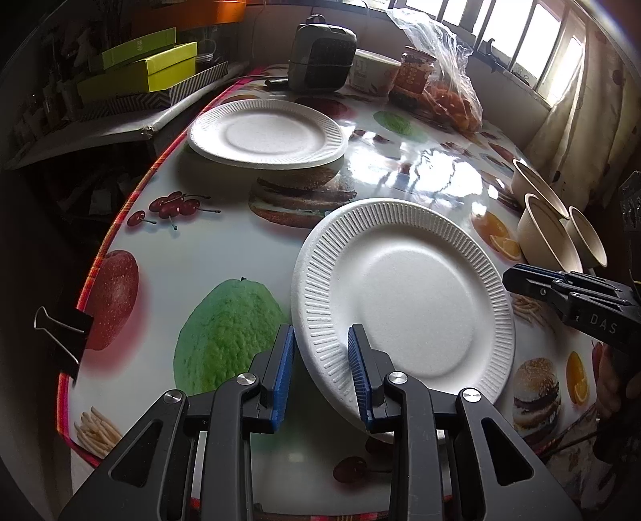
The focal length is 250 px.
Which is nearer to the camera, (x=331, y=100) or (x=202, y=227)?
(x=202, y=227)

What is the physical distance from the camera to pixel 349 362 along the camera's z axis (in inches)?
4.59

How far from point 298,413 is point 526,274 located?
0.597 feet

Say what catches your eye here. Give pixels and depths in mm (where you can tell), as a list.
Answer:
- black binder clip (64,333)
- desk (224,249): 163 mm
- dark heater (323,58): 282 mm

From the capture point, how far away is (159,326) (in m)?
0.128

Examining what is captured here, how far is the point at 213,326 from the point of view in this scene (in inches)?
5.30

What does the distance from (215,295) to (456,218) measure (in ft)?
0.764

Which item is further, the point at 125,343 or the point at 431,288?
the point at 431,288

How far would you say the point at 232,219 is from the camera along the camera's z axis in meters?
0.178

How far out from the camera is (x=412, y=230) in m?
0.179

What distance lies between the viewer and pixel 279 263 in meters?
0.164

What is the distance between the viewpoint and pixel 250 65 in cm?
52.1

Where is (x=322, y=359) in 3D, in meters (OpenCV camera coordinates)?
(0.002, 0.043, 0.112)

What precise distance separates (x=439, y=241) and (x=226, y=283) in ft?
0.530

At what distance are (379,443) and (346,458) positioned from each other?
0.069 feet

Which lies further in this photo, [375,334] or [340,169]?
[340,169]

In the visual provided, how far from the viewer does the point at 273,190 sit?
201 millimetres

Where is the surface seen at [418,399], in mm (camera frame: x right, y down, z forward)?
(31, 41, 65)
